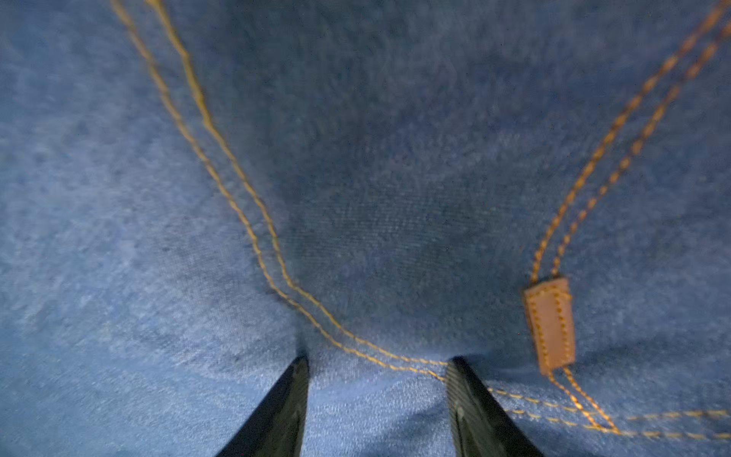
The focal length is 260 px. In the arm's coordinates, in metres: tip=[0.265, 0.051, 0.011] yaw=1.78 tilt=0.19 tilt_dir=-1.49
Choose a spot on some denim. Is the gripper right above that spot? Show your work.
Denim: pixel (356, 178)
Where the gripper would land: (371, 372)
Gap right in the picture ≈ -0.004 m
Gap up in the picture ≈ 0.069 m
Picture right, in the arm's axes = (cos(yaw), sin(yaw)) = (cos(1.78), sin(1.78)) = (-0.208, 0.978)
Picture up, in the arm's axes = (-sin(yaw), cos(yaw)) = (-0.978, -0.208)
Move = gap right × picture right + gap up × picture up = -0.004 × (-0.208, 0.978) + 0.069 × (-0.978, -0.208) = (-0.067, -0.018) m
Goal = tip + move = (0.265, 0.051) + (-0.067, -0.018) = (0.198, 0.033) m
Length of the move = √((-0.067)² + (-0.018)²) = 0.069 m
Lined up (within 0.02 m)? 0.069 ≥ 0.02, so no
